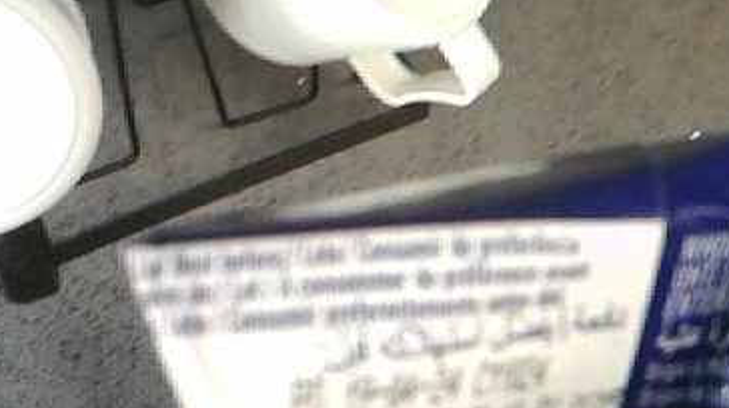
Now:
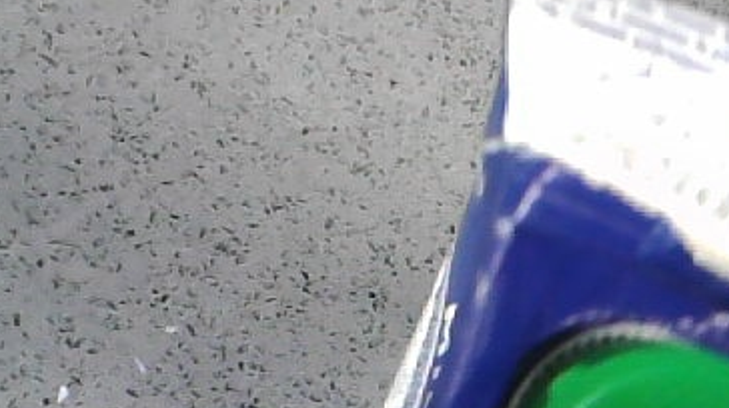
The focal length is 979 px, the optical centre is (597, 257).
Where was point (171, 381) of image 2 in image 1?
out of view
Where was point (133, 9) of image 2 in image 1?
hidden
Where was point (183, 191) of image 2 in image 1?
hidden
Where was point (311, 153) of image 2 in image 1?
hidden
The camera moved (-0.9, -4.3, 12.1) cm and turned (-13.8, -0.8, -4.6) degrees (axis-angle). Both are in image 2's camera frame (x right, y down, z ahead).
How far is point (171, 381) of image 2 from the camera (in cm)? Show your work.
Match in image 1: out of view, so can't triangulate
Depth ≈ 27.8 cm
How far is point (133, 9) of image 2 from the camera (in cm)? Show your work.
Match in image 1: hidden, so can't triangulate
Depth ≈ 29.7 cm
